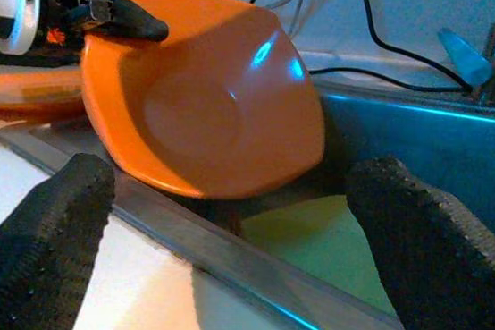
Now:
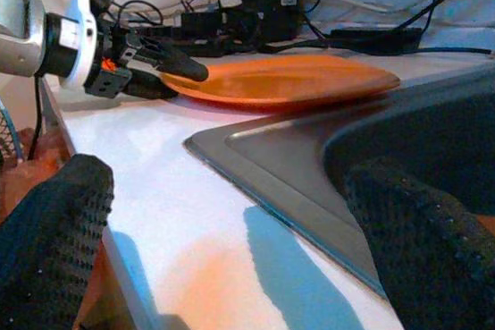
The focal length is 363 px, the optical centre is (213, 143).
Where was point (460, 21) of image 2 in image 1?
hidden
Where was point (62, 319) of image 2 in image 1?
on the gripper
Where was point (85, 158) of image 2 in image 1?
on the gripper
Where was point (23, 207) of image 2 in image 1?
on the gripper
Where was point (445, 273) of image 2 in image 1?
on the gripper
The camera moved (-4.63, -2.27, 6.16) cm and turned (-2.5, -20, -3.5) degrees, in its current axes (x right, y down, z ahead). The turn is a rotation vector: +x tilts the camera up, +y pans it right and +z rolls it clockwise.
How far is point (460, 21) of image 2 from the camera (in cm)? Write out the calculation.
In image 1: hidden, so can't triangulate
Depth by eye ≈ 50.2 cm
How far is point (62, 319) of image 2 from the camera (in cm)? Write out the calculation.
In image 1: it moves with the camera, so can't triangulate
Depth by eye ≈ 7.1 cm
